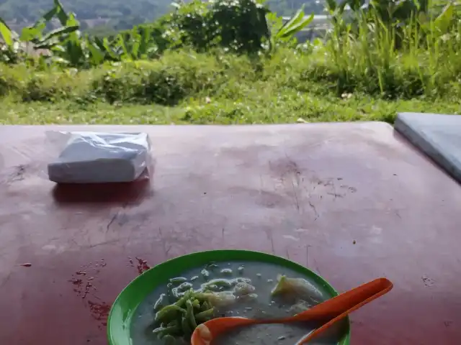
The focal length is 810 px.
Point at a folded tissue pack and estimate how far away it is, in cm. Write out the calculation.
Location: (101, 158)
Edge pixels: (47, 166), (150, 151)
Size in the image = sqrt((150 - 47)^2 + (166 - 151)^2) = 104 px
True size ≈ 15.5 cm
Depth = focal length * true size / size in the image = 810 * 15.5 / 104 = 120.7 cm
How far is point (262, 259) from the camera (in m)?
0.951
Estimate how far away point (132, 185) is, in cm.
121.3
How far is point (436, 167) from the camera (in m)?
1.275
